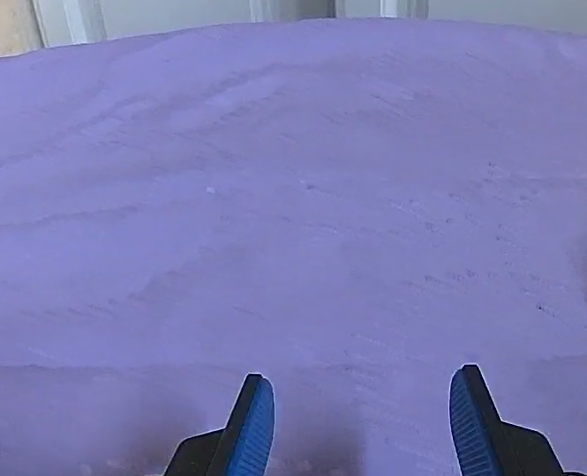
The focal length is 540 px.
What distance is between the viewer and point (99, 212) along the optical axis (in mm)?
233

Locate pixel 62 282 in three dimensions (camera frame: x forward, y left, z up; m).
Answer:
(0.203, 0.093, -0.017)

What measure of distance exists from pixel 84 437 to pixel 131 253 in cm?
8.1

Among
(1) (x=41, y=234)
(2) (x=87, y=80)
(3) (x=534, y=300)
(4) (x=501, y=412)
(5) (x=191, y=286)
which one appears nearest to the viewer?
(4) (x=501, y=412)

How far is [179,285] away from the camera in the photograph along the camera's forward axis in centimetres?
19.6

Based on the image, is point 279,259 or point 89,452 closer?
point 89,452

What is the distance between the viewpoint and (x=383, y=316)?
0.579 ft

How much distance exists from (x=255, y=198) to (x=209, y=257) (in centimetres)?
3.8

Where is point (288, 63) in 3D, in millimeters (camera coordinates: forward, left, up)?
(328, 5, 110)

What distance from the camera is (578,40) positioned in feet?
1.10

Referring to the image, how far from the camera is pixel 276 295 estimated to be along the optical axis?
0.19 m

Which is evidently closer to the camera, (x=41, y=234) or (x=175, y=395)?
(x=175, y=395)

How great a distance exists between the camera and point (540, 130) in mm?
255

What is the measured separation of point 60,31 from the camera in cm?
61.9

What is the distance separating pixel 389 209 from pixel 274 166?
61 millimetres

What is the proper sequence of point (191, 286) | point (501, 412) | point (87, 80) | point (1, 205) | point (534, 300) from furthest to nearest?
point (87, 80)
point (1, 205)
point (191, 286)
point (534, 300)
point (501, 412)

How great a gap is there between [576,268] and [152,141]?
0.690 feet

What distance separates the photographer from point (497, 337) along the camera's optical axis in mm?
164

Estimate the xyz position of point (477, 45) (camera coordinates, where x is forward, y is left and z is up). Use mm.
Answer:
(332, -120, 131)

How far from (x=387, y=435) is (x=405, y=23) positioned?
0.31 m

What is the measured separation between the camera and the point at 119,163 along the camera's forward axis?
0.26 m

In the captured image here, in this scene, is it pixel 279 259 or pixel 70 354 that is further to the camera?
pixel 279 259
